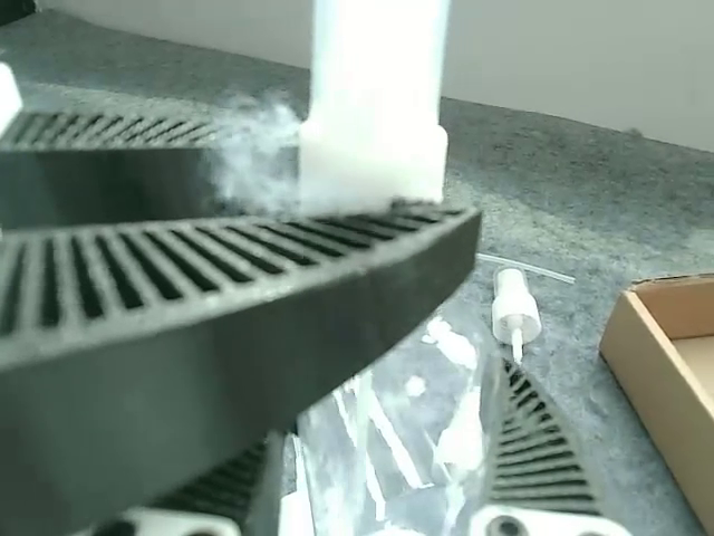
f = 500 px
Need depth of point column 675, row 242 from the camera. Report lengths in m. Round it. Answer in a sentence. Seen from the camera, point column 675, row 242 lies at a depth of 0.32 meters.
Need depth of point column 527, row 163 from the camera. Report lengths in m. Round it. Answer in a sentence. Seen from the camera, point column 527, row 163 lies at a depth of 0.39 meters.
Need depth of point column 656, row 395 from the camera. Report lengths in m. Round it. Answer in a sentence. Seen from the camera, point column 656, row 395 lies at a depth of 0.21 meters.
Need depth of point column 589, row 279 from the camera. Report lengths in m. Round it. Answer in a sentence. Seen from the camera, point column 589, row 279 lies at a depth of 0.30 meters.
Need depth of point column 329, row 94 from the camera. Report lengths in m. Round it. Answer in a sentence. Seen from the camera, point column 329, row 94 lies at a depth of 0.08 meters.
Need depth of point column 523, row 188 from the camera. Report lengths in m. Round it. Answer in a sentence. Seen from the camera, point column 523, row 188 lies at a depth of 0.37 meters.
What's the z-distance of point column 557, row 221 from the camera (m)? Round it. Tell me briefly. Point column 557, row 221 is at a depth of 0.34 meters.
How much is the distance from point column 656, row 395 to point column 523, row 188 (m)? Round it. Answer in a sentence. In the real scene, point column 656, row 395 and point column 523, row 188 are separated by 0.19 meters, point to point.
